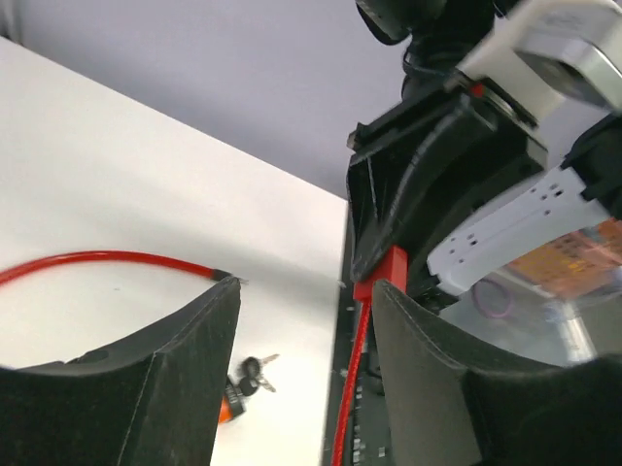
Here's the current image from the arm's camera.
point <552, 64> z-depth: 159 millimeters
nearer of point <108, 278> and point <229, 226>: point <108, 278>
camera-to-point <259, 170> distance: 717 millimeters
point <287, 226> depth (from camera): 656 millimeters
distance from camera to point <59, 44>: 677 millimeters
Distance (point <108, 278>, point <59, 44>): 501 millimeters
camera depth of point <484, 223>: 455 millimeters
